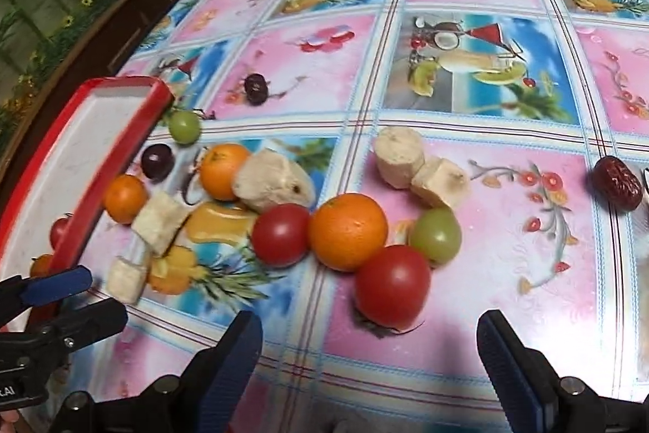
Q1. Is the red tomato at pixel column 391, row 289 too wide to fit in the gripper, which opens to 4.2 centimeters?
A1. No

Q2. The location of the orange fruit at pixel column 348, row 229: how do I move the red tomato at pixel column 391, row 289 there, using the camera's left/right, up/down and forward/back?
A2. 1.7 centimeters left, 2.3 centimeters up, 1.3 centimeters forward

